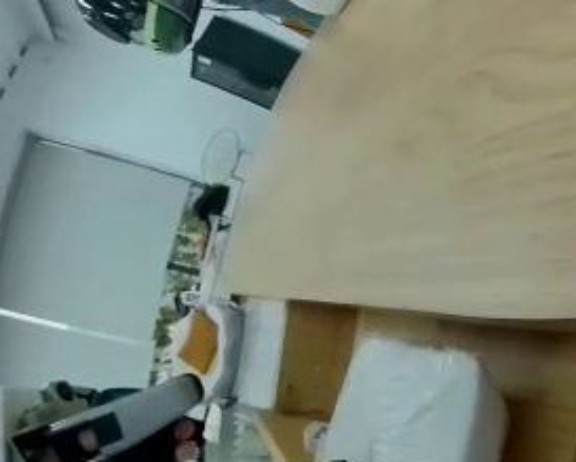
Find the depth of the point at (252, 36). 2.50m
For this image, is the point at (488, 150) less than 0.2m away from the camera? Yes or no? yes
how far away is the point at (357, 136) from the camera in this shot 0.18m
distance from camera to the point at (146, 315)? 3.12m
What distance is the point at (269, 315) from the camera at? 2.01m
